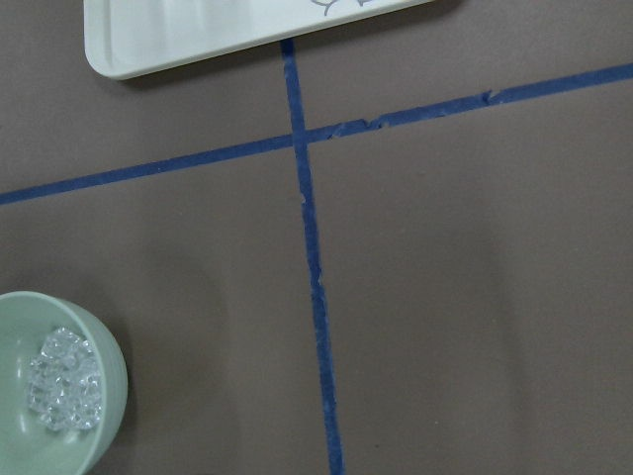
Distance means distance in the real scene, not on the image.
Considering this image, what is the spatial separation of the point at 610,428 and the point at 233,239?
26.7 centimetres

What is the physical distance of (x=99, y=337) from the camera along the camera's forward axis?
30.0 centimetres

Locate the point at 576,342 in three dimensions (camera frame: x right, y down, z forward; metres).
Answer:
(0.156, 0.065, 0.276)

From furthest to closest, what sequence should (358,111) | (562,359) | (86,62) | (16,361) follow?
1. (86,62)
2. (16,361)
3. (358,111)
4. (562,359)

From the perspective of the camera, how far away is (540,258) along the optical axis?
28.6 cm

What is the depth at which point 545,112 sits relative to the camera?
0.295 meters

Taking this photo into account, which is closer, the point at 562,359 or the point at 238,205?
the point at 562,359

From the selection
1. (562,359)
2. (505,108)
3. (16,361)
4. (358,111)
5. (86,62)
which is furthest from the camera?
(86,62)

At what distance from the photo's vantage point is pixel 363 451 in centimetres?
29.7

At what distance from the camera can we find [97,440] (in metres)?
0.277

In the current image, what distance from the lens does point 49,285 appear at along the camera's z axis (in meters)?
0.369

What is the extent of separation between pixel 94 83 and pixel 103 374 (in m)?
0.240

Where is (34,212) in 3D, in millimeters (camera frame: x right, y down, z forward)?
(-237, -20, 381)

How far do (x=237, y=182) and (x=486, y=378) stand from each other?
0.216 meters

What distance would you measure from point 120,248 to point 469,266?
0.852 ft

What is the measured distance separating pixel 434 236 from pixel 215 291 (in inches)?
6.33

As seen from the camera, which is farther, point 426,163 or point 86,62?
point 86,62

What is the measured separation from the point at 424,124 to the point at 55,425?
0.343 m

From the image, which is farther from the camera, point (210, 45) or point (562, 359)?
point (210, 45)

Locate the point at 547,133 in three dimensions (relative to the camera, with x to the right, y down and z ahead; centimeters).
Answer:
(14.7, -6.6, 29.3)

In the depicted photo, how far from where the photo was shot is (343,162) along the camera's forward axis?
32.2cm

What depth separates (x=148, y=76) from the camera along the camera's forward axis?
0.369 meters

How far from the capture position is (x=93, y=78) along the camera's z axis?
0.382 m
